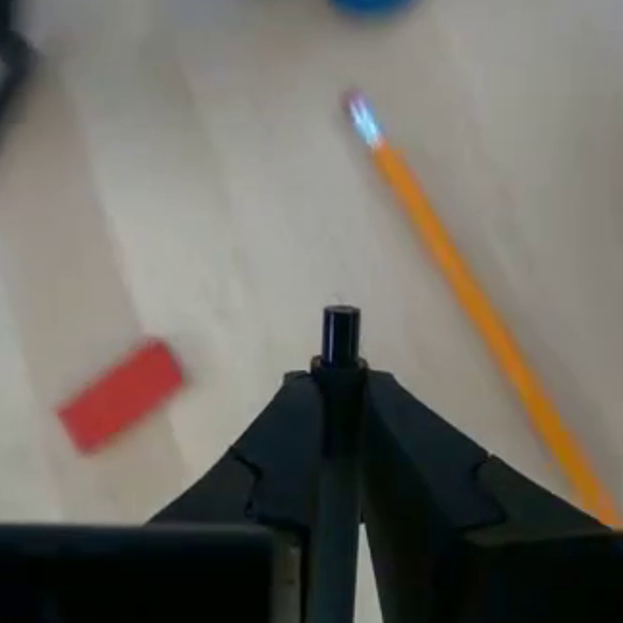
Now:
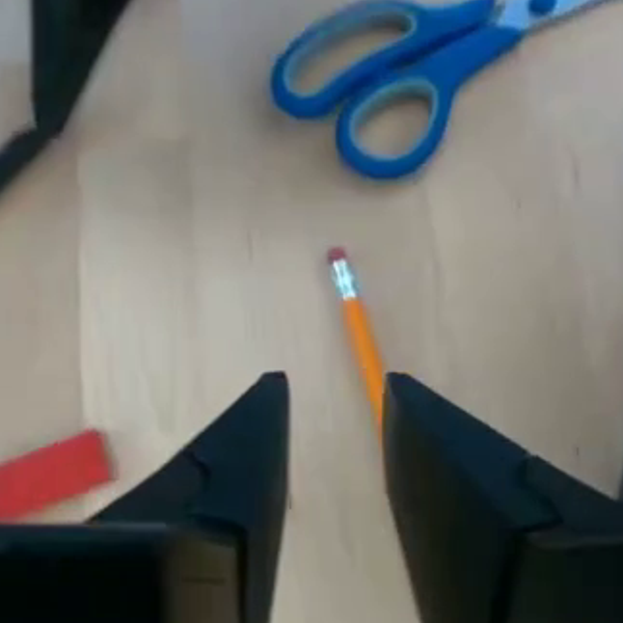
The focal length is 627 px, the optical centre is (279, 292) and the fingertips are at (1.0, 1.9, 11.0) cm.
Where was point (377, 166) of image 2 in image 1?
out of view
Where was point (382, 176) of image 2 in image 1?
[381, 3]
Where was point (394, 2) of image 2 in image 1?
out of view
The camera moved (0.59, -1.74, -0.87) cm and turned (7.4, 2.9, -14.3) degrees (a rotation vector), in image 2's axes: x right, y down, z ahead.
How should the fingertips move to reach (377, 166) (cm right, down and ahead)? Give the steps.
In image 1: out of view, so can't triangulate
Estimated depth: about 23.8 cm
Right of the camera = (x - centre x) * depth / focal length = (377 - 279) * 23.8 / 627 = 3.7 cm
Down from the camera = (y - centre y) * depth / focal length = (166 - 292) * 23.8 / 627 = -4.8 cm
Offset = (right, down, depth) - fingertips = (3.7, -4.8, 23.8) - (1.0, 1.9, 11.0) = (2.7, -6.7, 12.8) cm
Between the fingers? no
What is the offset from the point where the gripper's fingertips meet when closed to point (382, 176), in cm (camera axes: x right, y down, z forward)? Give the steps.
In image 1: (381, 3)
Lens distortion: small
Without the rotation = (381, 3) rotated by (-7.4, -2.9, 14.3) degrees = (400, 125)
Shift in y = 125 - 176 = -51 px
Pixels from centre = 125 - 292 = -167 px
Depth = (focal length * move down - pixels from centre * move ahead) / shift = (627 * (-1.74) - (-167) * (-0.87)) / (-51) = (-1090.98 - 145.29) / (-51) = -1236.27 / (-51) = 24.2 cm
Right of the camera = (x - centre x) * depth / focal length = (382 - 279) * 24.2 / 627 = 4.0 cm
Down from the camera = (y - centre y) * depth / focal length = (176 - 292) * 24.2 / 627 = -4.5 cm
Offset = (right, down, depth) - fingertips = (4.0, -4.5, 24.2) - (1.0, 1.9, 11.0) = (3.0, -6.4, 13.2) cm
Between the fingers? no
